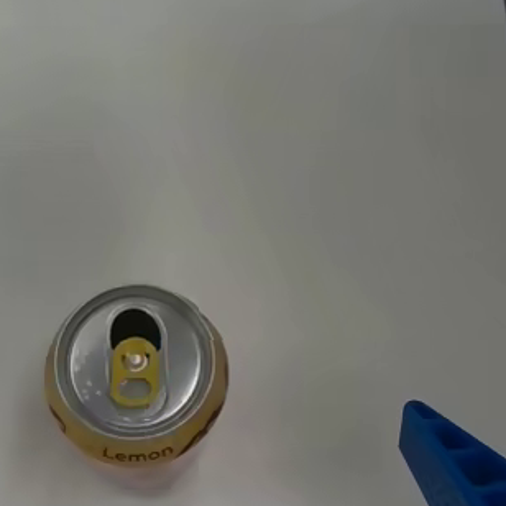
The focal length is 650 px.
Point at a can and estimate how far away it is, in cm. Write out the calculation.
Position in the image: (124, 375)
Edge pixels: (45, 377), (227, 377)
Size in pixels = 227 - 45 = 182 px
Real size ≈ 6.3 cm
Distance = focal length * real size / size in pixels = 650 * 6.3 / 182 = 22.5 cm
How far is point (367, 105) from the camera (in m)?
0.430
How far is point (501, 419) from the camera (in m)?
0.336
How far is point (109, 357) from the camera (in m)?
0.220
